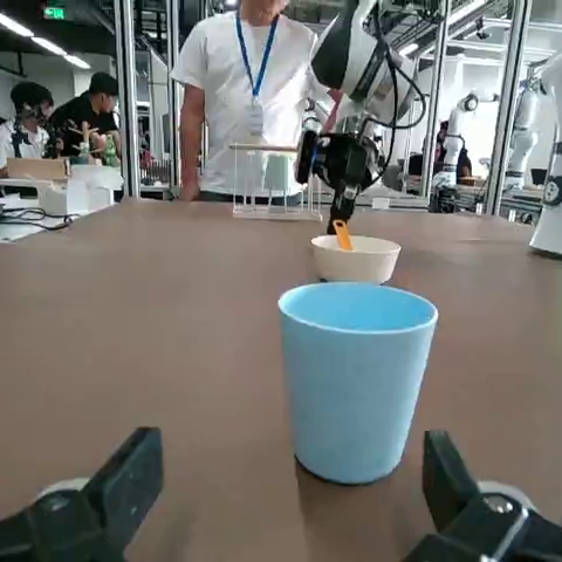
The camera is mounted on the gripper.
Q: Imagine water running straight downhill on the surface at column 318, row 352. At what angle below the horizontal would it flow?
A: About 79 degrees.
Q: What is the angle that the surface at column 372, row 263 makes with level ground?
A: About 80 degrees.
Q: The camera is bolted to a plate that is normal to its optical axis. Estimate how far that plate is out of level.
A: About 75 degrees.
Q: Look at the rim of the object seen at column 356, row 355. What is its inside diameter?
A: About 0.069 m.
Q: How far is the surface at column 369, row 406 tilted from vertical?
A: About 9 degrees.
